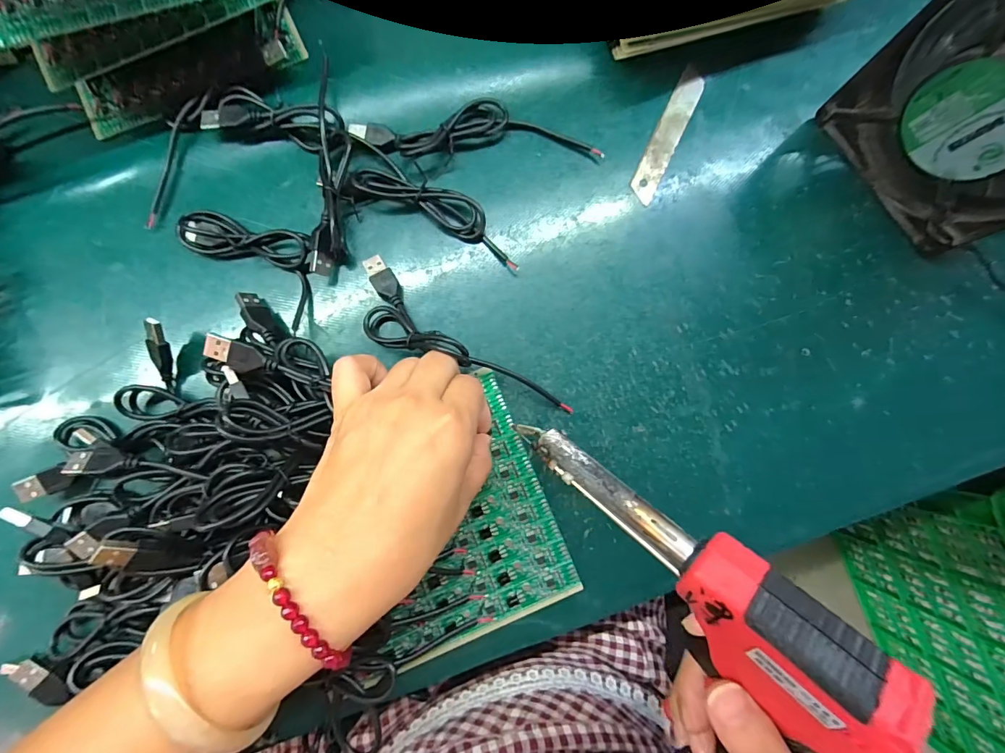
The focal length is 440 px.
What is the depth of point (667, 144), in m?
0.284
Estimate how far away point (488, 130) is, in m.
0.270
